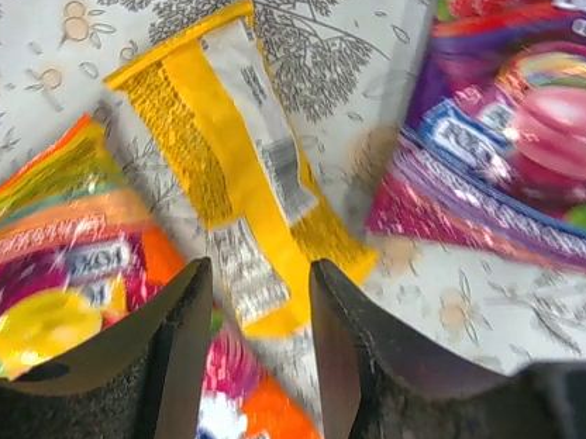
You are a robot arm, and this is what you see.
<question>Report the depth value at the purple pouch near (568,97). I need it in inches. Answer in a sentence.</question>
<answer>The purple pouch near (568,97) lies at roughly 7.8 in from the camera.</answer>
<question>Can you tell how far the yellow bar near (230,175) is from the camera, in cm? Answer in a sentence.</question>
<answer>The yellow bar near (230,175) appears at a camera distance of 21.4 cm.</answer>
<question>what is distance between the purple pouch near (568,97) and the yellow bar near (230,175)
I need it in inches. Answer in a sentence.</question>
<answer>The estimated distance from the yellow bar near (230,175) to the purple pouch near (568,97) is 5.0 in.</answer>
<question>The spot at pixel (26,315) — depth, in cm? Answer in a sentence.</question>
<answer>From where the picture was taken, the spot at pixel (26,315) is about 22.1 cm away.</answer>
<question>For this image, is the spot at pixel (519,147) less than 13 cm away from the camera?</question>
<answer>no</answer>
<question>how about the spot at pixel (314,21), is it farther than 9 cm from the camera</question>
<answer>yes</answer>
